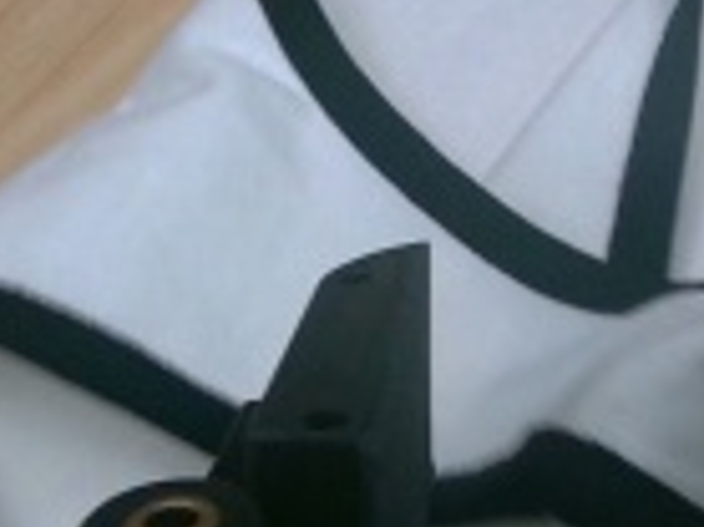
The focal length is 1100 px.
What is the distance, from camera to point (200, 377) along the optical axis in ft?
0.513

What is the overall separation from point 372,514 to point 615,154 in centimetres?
10.9

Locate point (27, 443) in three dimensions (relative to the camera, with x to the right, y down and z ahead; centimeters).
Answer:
(-4.6, 2.6, 16.6)

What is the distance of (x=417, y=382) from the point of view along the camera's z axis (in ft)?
0.312

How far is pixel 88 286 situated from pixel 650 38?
0.318 feet

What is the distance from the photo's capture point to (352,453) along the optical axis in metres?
0.071

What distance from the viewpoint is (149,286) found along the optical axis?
16.5cm

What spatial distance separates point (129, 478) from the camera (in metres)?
0.155

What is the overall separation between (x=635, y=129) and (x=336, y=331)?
0.320 feet

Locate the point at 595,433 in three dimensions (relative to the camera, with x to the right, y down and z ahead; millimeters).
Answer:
(29, 20, 127)

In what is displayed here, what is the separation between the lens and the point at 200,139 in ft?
0.580

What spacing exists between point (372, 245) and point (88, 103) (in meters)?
0.069

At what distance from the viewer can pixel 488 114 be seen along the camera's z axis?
0.179 meters

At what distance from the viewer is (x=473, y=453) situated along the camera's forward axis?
0.139 m

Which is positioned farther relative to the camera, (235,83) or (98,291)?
(235,83)

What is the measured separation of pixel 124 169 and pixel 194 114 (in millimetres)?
15

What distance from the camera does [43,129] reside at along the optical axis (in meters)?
0.209

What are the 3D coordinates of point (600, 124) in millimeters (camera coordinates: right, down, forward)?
(40, -22, 172)

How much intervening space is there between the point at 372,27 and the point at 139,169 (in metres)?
0.052
